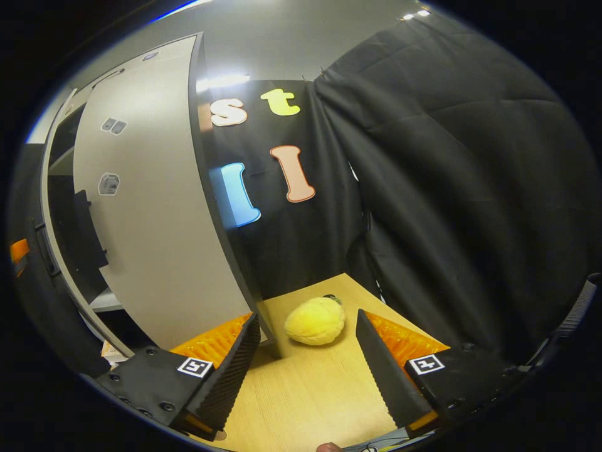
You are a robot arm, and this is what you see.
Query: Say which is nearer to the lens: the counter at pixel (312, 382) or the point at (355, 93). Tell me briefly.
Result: the counter at pixel (312, 382)
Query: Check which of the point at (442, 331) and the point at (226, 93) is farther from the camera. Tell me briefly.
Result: Looks like the point at (226, 93).
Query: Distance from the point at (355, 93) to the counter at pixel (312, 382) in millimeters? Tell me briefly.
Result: About 1220 mm.
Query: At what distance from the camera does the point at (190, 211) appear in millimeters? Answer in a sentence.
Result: The depth is 297 mm.
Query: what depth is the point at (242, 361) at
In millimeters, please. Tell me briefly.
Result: Somewhere near 89 mm.
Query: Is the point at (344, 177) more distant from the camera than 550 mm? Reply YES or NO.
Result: YES
